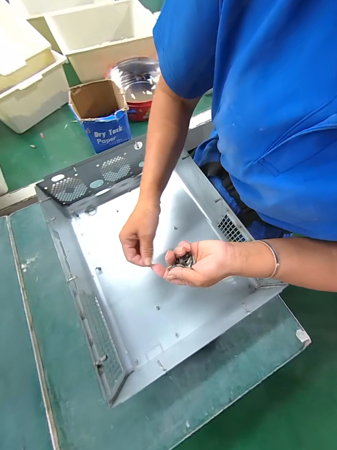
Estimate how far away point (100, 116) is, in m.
0.458
